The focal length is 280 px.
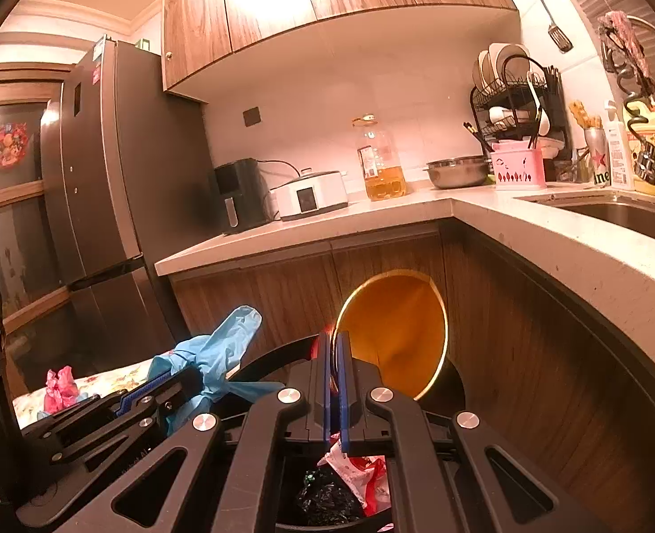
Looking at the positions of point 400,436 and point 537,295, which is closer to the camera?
point 400,436

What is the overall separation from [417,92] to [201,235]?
1204 millimetres

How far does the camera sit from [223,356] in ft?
0.542

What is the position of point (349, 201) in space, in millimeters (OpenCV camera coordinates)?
(93, -274, 1138)

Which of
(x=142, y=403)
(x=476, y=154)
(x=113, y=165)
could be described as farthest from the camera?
(x=476, y=154)

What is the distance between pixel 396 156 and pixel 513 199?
60.9 centimetres

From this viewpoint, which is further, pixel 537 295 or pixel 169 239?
pixel 169 239

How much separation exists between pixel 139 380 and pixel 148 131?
958mm

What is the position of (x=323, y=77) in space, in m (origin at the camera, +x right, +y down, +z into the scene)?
(-0.022, -0.911, 1.106)

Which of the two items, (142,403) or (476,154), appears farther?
(476,154)

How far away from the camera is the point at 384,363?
0.521 ft

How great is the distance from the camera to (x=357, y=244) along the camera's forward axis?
0.743 m

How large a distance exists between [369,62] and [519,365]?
133.4 cm

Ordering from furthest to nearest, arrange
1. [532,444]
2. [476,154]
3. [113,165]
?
1. [476,154]
2. [113,165]
3. [532,444]

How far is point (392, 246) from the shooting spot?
0.727m

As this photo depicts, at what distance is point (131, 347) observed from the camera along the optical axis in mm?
885

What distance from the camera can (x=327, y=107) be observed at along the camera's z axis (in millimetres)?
1152

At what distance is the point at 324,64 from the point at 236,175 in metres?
0.703

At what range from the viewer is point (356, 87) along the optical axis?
3.598ft

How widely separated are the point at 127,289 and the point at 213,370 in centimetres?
90.4

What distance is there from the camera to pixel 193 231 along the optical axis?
1.122m

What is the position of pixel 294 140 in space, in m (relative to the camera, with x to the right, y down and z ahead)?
(-0.158, -0.606, 1.223)

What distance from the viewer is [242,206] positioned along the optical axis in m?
1.104
